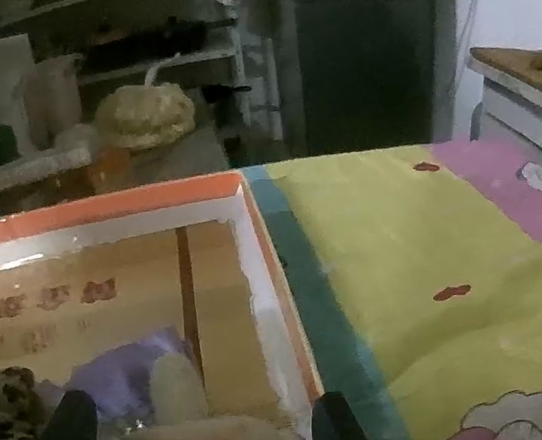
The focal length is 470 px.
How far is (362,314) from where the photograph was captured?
0.207m

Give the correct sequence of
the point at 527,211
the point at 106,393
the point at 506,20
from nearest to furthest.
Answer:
the point at 106,393 → the point at 527,211 → the point at 506,20

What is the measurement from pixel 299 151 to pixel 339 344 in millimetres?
1884

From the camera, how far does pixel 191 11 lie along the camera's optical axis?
1.909 meters

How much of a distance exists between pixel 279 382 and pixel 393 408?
0.152ft

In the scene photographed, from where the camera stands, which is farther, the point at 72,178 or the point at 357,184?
the point at 72,178

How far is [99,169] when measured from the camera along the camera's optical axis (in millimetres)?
875

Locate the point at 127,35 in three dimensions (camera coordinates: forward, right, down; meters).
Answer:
(1.741, -0.558, -0.768)

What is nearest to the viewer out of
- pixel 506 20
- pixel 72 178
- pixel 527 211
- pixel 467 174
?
pixel 527 211

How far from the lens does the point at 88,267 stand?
0.251m

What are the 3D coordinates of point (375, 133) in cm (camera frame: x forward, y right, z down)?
(197.1, 45.5, -37.9)

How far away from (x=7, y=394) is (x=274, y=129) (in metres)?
2.147

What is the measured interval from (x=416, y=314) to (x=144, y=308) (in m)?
0.130

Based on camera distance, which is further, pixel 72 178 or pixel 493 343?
pixel 72 178

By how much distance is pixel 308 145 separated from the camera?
191.1 cm

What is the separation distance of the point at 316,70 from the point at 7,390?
173.9cm

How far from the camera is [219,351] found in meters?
0.194

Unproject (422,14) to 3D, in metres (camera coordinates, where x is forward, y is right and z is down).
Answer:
(1.738, 0.646, -0.859)

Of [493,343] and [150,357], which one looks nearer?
[150,357]

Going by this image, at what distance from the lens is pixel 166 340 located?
0.525ft

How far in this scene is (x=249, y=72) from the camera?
1.997 m

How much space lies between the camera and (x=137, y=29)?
183.6 centimetres

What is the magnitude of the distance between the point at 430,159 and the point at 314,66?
1.494m
